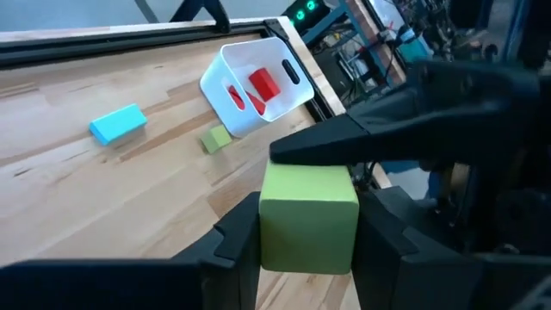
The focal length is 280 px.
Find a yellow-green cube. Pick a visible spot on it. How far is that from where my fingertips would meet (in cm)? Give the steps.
Where the fingertips would meet: at (303, 206), depth: about 11.0 cm
Yellow-green cube: at (308, 207), depth: about 8.2 cm
Ahead = object depth - fingertip depth = 8.2 - 11.0 = -2.8 cm
Right of the fingertips: about -0.1 cm
Down from the fingertips: about -0.4 cm
Total distance = sqrt(ahead^2 + right^2 + down^2) = sqrt((-2.8)^2 + (-0.1)^2 + (-0.4)^2) = 2.8 cm
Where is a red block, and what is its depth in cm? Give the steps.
Location: (267, 87)
Edge pixels: (255, 71), (273, 96)
Span in the image = sqrt((273 - 255)^2 + (96 - 71)^2) = 31 px
Physical span: about 5.9 cm
Depth = focal length * physical span / span in the image = 280 * 5.9 / 31 = 53.3 cm
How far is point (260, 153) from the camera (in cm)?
50.0
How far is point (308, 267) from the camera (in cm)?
9.0
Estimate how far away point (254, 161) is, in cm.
48.3
